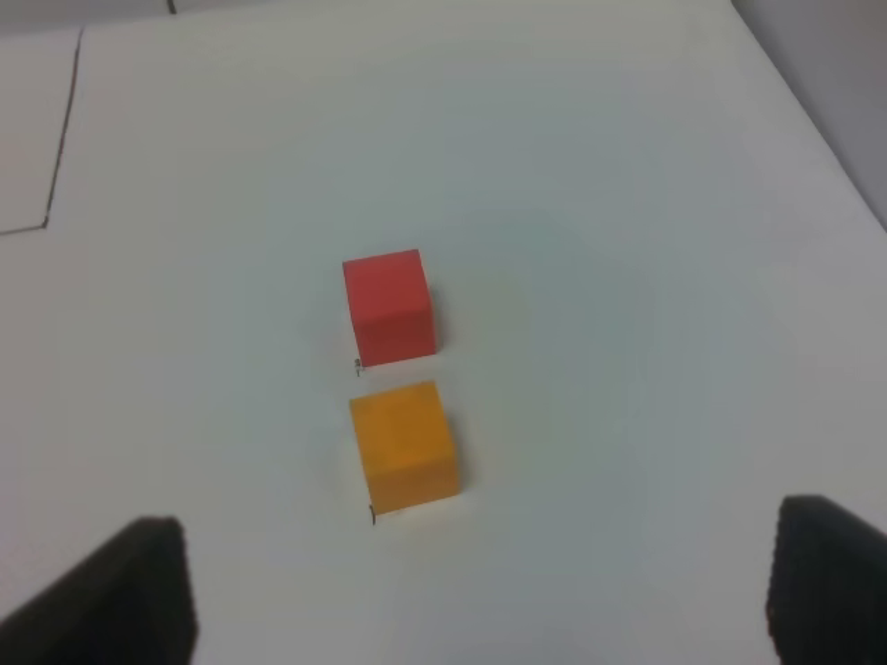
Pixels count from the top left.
Input: Would the red block go between two walls 8 centimetres apart?
(a) Yes
(b) No
Output: (a) Yes
Input: Would the orange cube go between two walls 9.9 centimetres apart?
(a) No
(b) Yes
Output: (b) Yes
Input: Guess the length of the red block.
(a) 6 centimetres
(b) 19 centimetres
(c) 3 centimetres
(d) 10 centimetres
Output: (a) 6 centimetres
